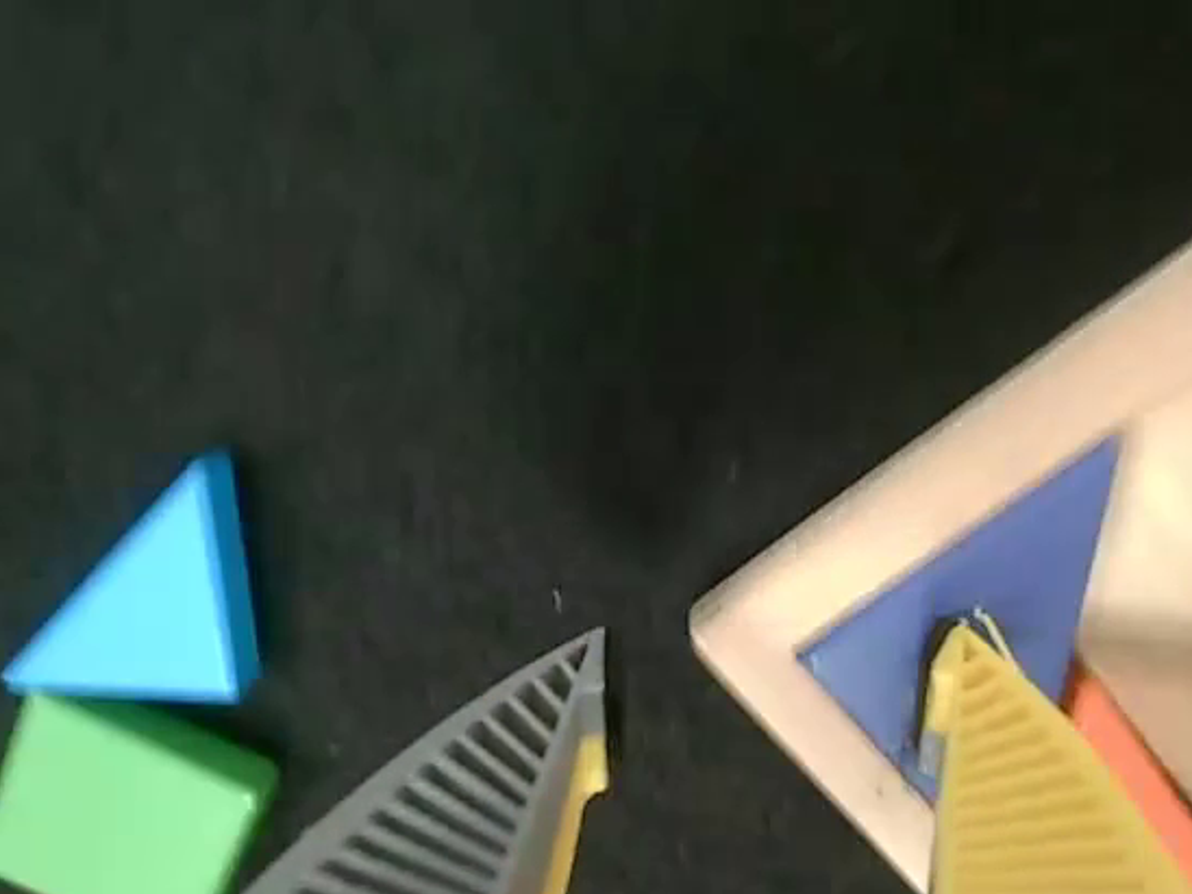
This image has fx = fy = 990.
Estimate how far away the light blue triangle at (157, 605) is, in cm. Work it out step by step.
Real span ~ 2.5 cm
Endpoints: (105, 558), (248, 687)
Apparent span = sqrt((248 - 105)**2 + (687 - 558)**2) = 193 px
Distance from the camera = focal length * real span / apparent span = 990 * 2.5 / 193 = 12.8 cm
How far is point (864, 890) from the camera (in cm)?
15.0
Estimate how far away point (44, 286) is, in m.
0.125
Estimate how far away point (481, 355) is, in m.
0.125
